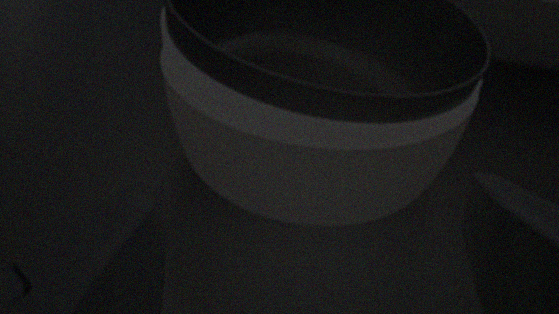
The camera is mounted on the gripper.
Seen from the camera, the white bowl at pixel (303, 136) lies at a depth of 29.0 centimeters.
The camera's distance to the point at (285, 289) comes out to 30.8 centimeters.
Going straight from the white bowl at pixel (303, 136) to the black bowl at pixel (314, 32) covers 14.7 centimeters.
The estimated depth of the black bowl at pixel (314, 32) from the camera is 42.0 centimeters.
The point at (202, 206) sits 34.8 centimeters from the camera.
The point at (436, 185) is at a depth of 37.7 centimeters.
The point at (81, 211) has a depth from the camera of 33.8 centimeters.
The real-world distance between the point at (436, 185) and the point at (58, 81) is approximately 24.5 centimeters.
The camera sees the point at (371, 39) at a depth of 41.1 centimeters.
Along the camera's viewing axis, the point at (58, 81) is 43.7 centimeters out.
